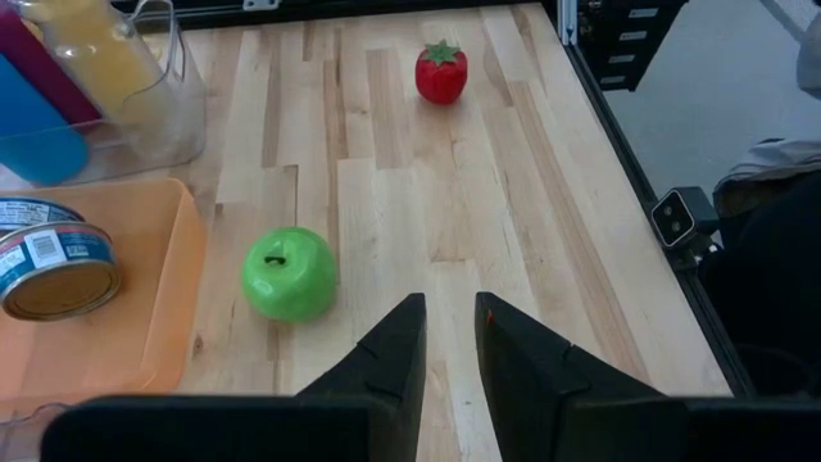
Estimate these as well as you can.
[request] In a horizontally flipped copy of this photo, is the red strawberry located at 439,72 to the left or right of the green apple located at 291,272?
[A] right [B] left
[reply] B
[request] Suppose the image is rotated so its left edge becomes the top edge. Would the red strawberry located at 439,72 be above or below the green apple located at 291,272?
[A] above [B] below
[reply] B
